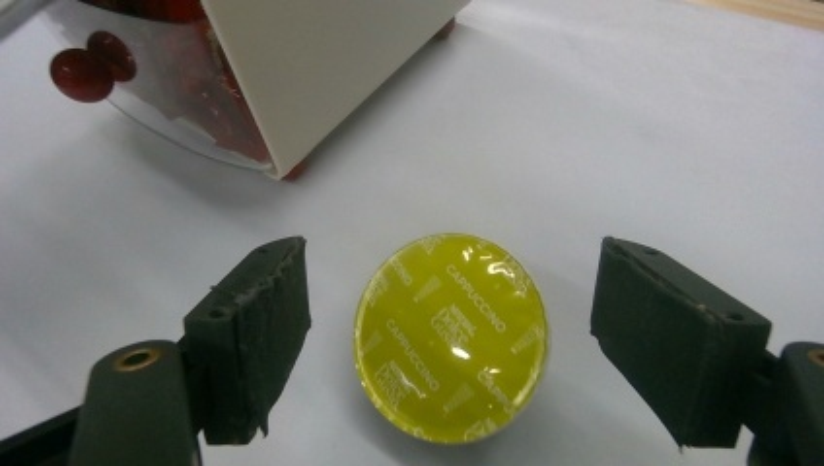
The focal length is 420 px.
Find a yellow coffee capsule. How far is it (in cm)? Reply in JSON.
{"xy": [451, 338], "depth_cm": 10.9}
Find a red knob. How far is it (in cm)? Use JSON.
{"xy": [82, 63], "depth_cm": 13.9}
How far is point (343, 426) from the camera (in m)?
0.131
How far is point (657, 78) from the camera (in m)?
0.214
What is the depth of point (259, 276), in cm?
7.8
